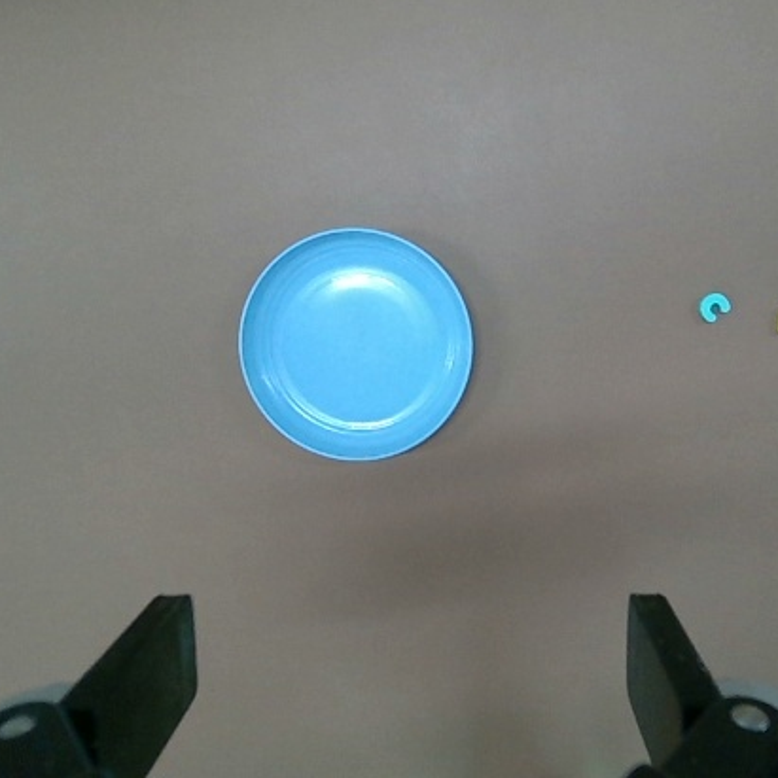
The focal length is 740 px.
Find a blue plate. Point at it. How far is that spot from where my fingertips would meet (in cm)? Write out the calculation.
Where the fingertips would meet: pixel (414, 609), depth ≈ 16.4 cm
Blue plate: pixel (354, 341), depth ≈ 63.7 cm
Ahead = object depth − fingertip depth = 63.7 − 16.4 = 47.3 cm
Right of the fingertips ≈ -8.1 cm
Down from the fingertips ≈ -5.4 cm
Straight-line distance = √(ahead² + right² + down²) = √(47.3² + (-8.1)² + (-5.4)²) = 48.3 cm
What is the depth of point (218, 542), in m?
0.668
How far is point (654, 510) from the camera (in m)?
0.653
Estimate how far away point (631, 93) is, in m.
0.617
